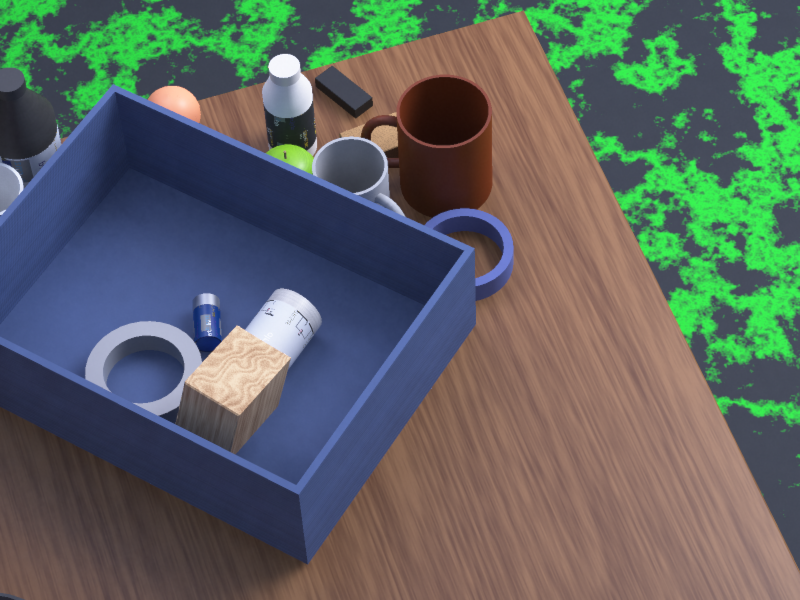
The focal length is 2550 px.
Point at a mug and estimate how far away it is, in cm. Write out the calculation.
Location: (442, 123)
Edges: (405, 90), (484, 202)
Span in pixels = √((484 − 405)² + (202 − 90)²) = 137 px
True span ≈ 13.7 cm
Distance = focal length × true span ÷ span in pixels = 2550 × 13.7 ÷ 137 = 255.0 cm
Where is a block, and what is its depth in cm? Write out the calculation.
Location: (233, 390)
Edges: (204, 438), (262, 341)
Span in pixels = √((262 − 204)² + (438 − 341)²) = 113 px
True span ≈ 10.1 cm
Distance = focal length × true span ÷ span in pixels = 2550 × 10.1 ÷ 113 = 227.9 cm
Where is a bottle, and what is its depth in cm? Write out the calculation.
Location: (289, 105)
Edges: (264, 108), (312, 103)
Span in pixels = √((312 − 264)² + (108 − 103)²) = 48 px
True span ≈ 4.7 cm
Distance = focal length × true span ÷ span in pixels = 2550 × 4.7 ÷ 48 = 249.7 cm
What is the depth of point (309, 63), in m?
3.48
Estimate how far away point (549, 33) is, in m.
3.50
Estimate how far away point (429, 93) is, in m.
2.46
